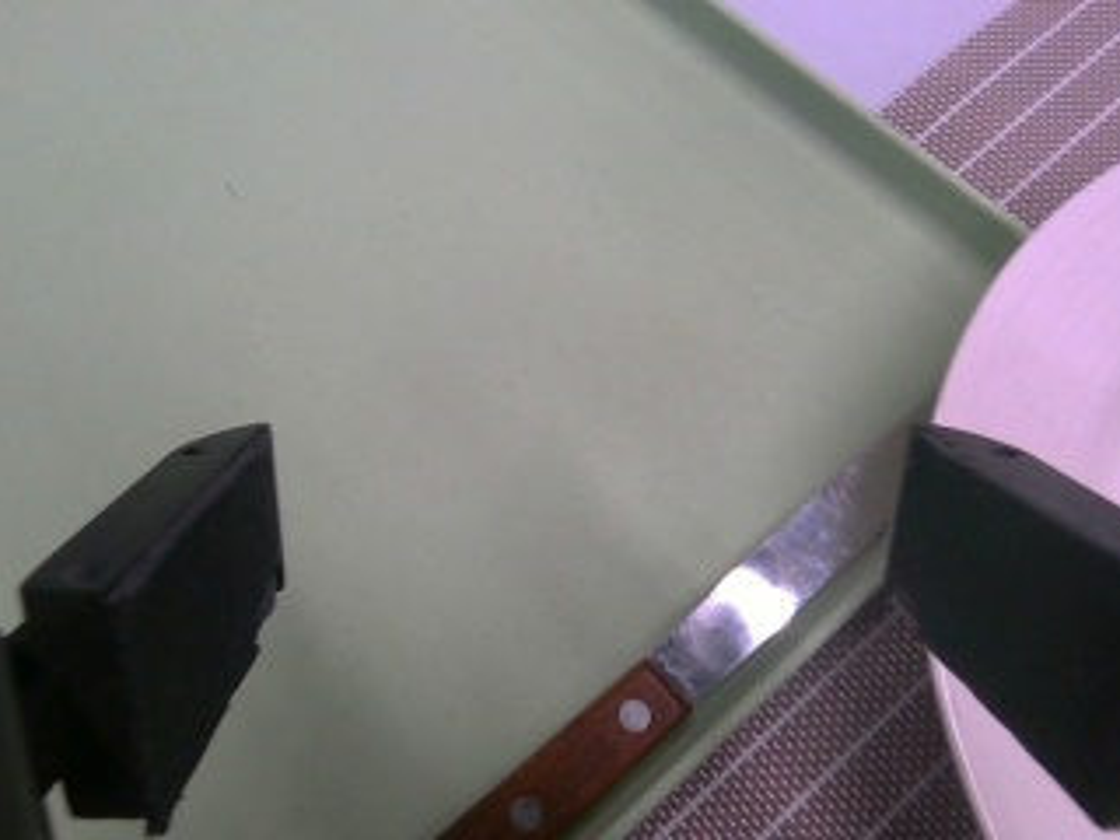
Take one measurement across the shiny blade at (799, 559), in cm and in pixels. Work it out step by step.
Real size ~ 1.4 cm
Endpoints: (776, 534), (823, 586)
Size in the image = sqrt((823 - 776)**2 + (586 - 534)**2) = 70 px
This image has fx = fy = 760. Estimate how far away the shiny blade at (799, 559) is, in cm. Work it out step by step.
Distance = focal length * real size / size in the image = 760 * 1.4 / 70 = 15.2 cm
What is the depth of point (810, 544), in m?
0.164
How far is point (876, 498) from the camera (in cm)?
16.6
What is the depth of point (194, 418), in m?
0.186
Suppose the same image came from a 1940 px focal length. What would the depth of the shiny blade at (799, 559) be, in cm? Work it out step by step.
Distance = focal length * real size / size in the image = 1940 * 1.4 / 70 = 38.8 cm
